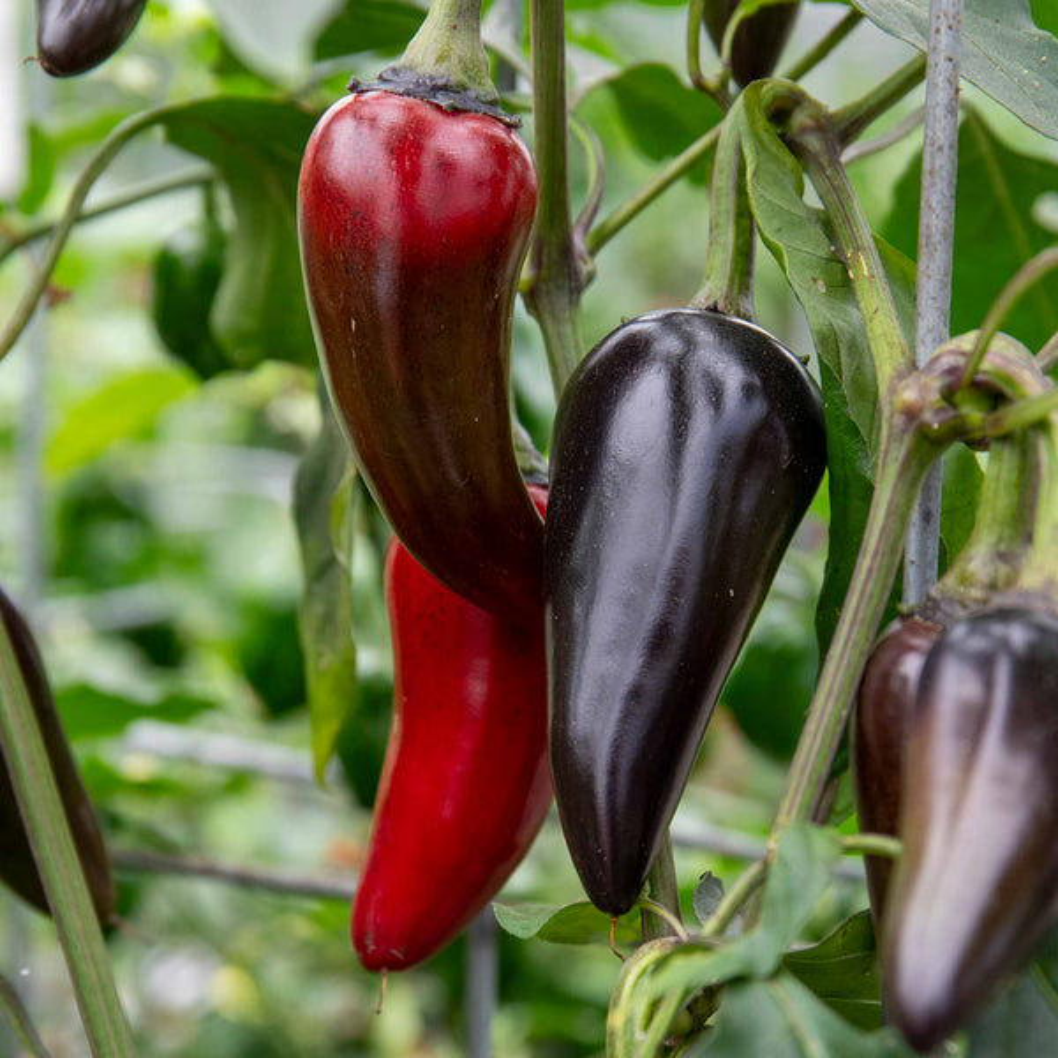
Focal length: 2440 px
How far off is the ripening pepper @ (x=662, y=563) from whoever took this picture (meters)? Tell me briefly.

In this image, the depth of the ripening pepper @ (x=662, y=563) is roughly 0.36 m.

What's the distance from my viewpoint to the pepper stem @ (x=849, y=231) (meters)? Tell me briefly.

The pepper stem @ (x=849, y=231) lies at roughly 0.39 m from the camera.

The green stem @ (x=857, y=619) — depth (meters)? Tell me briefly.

Along the camera's viewing axis, the green stem @ (x=857, y=619) is 0.34 m out.

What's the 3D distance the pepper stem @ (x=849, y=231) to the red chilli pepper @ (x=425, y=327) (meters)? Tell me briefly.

The 3D distance between the pepper stem @ (x=849, y=231) and the red chilli pepper @ (x=425, y=327) comes to 0.07 m.

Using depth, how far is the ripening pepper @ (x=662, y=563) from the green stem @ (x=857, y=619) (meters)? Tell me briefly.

The straight-line distance between the ripening pepper @ (x=662, y=563) and the green stem @ (x=857, y=619) is 0.03 m.

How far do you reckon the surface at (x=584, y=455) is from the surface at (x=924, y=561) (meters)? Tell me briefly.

The distance separating the surface at (x=584, y=455) and the surface at (x=924, y=561) is roughly 0.05 m.

